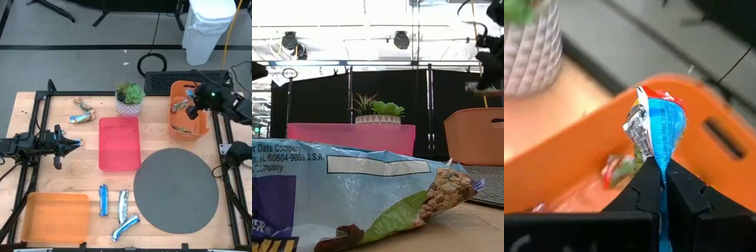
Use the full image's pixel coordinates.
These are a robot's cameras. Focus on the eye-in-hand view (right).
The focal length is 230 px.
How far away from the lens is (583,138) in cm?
21.7

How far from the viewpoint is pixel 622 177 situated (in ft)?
0.935

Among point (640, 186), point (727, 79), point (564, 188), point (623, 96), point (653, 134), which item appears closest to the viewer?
point (640, 186)

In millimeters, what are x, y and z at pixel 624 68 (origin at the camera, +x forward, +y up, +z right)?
(1474, 375, -32)

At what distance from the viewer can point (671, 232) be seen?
0.084 metres

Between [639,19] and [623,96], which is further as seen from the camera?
[639,19]

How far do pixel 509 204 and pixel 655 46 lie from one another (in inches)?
62.80

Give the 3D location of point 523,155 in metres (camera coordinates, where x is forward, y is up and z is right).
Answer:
(0.171, -0.022, -0.079)

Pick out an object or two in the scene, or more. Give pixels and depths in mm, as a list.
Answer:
- blue-and-white granola bar (653, 131): 98 mm

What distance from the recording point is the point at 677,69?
154.1 centimetres

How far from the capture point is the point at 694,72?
1.556m

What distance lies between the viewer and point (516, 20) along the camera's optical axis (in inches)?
9.03

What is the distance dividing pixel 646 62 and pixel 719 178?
4.452 ft

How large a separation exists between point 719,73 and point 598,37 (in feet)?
2.918

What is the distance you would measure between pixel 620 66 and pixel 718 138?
4.282ft

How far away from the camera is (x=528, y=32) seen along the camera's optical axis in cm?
24.7

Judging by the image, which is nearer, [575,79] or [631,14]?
[575,79]

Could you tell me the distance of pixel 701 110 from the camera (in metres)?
0.248
